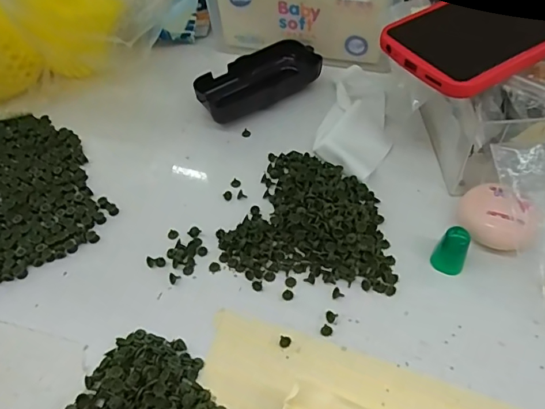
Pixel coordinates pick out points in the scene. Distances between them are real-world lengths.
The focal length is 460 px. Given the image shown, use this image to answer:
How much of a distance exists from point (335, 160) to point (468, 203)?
0.098m

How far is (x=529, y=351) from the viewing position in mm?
259

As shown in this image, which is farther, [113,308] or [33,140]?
[33,140]

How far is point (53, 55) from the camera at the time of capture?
39.1 cm

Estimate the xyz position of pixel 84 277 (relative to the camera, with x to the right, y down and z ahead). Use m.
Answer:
(-0.125, 0.049, 0.305)

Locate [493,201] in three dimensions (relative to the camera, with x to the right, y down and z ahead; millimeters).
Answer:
(142, -2, 296)

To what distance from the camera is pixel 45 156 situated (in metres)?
0.370

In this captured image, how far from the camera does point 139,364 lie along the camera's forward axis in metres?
0.260

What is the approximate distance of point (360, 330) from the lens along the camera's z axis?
0.273m

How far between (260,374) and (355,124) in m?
0.202

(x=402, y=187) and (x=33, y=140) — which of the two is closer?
(x=402, y=187)

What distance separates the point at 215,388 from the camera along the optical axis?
25.7 centimetres

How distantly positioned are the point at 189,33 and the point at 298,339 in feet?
1.075

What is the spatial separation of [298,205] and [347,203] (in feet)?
0.109

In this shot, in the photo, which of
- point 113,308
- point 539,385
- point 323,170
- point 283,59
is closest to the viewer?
point 539,385

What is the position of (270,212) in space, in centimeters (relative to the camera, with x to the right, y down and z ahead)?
(-0.1, 0.6, 32.2)

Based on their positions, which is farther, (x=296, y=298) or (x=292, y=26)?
(x=292, y=26)

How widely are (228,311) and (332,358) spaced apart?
0.226ft

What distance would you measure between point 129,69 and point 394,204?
260 millimetres

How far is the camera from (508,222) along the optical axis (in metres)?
0.287

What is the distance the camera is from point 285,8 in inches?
15.83

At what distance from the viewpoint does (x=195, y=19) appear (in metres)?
0.453

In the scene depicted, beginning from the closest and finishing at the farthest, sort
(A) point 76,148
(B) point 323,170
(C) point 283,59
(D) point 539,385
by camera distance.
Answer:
(D) point 539,385 → (B) point 323,170 → (A) point 76,148 → (C) point 283,59
